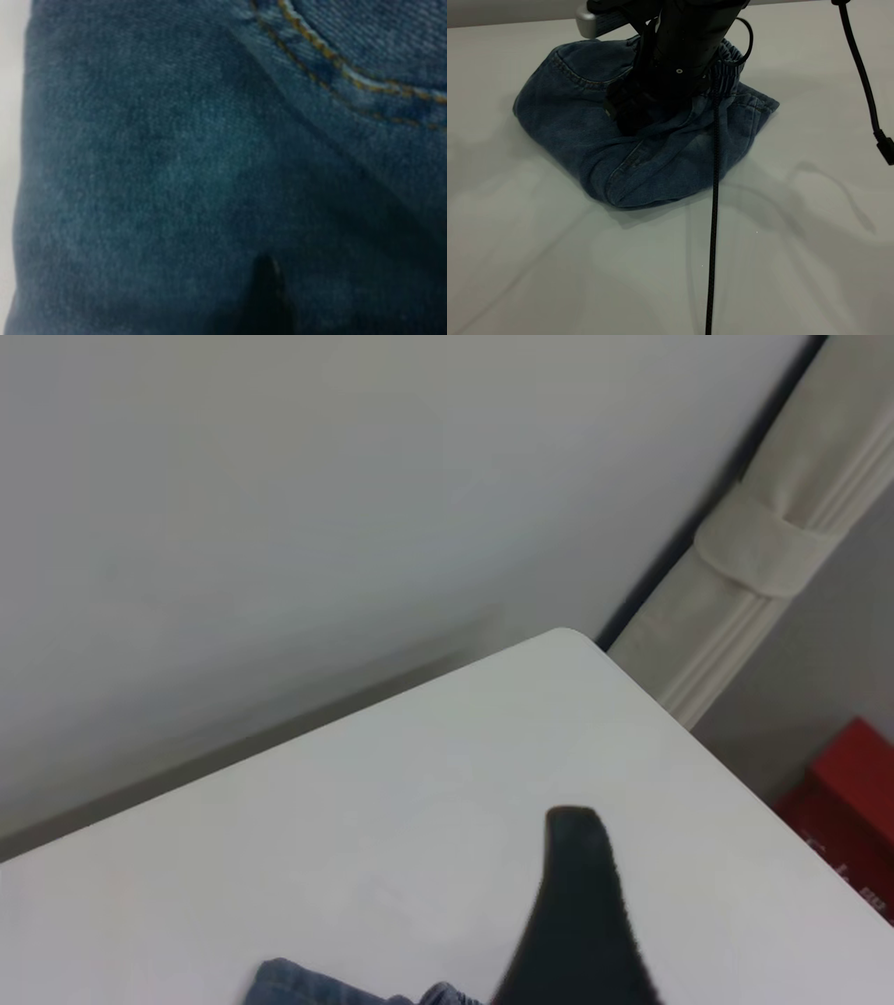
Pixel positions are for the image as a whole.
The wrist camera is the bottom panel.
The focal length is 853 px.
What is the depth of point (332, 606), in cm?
68.9
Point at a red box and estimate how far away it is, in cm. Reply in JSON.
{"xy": [856, 797], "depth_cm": 140.9}
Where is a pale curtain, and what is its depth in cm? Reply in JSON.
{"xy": [783, 544], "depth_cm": 119.4}
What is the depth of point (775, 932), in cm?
67.5
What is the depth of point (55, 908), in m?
0.477
